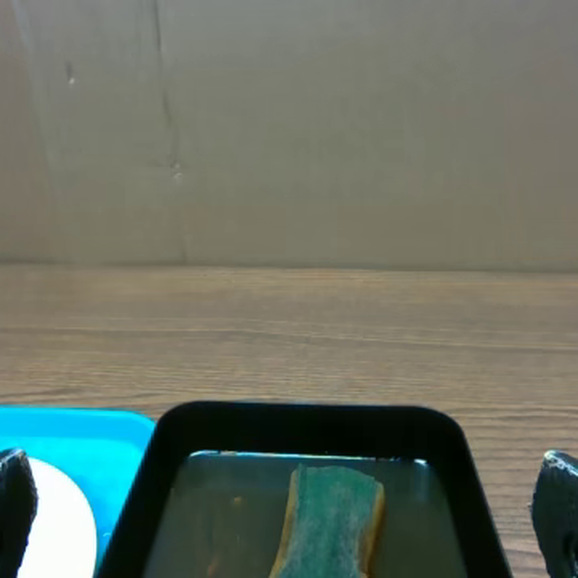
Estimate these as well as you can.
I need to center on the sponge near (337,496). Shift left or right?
right

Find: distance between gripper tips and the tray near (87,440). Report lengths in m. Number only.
0.316

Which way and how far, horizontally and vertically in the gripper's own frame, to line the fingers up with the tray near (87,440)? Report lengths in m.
left 0.139, down 0.182

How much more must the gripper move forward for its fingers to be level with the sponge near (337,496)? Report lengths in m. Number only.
0.140

